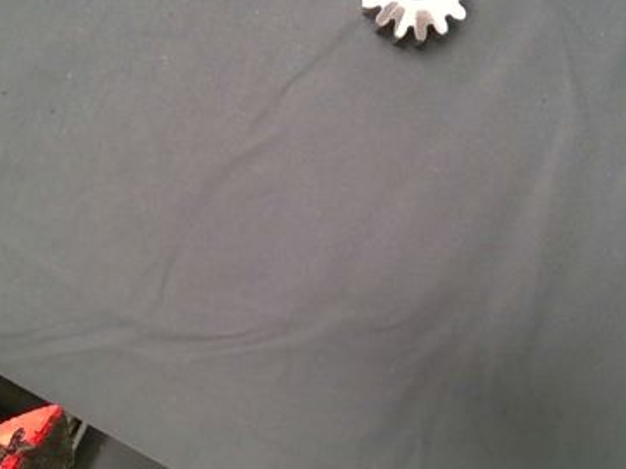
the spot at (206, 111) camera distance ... 333 millimetres
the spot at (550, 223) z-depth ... 336 millimetres
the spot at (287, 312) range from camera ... 353 millimetres
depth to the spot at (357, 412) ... 362 millimetres
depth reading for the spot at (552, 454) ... 361 millimetres
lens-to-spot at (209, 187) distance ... 341 millimetres
